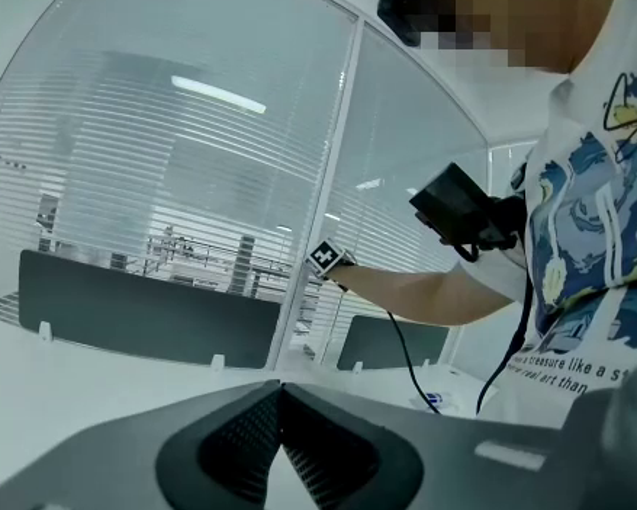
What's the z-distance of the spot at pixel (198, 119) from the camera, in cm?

I'd say 52.5cm.

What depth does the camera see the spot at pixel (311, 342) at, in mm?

About 746mm from the camera.

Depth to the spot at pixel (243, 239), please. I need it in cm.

61.1cm or so.

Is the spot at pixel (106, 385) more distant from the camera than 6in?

yes

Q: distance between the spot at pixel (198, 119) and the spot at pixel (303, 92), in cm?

That's roughly 38.3cm.

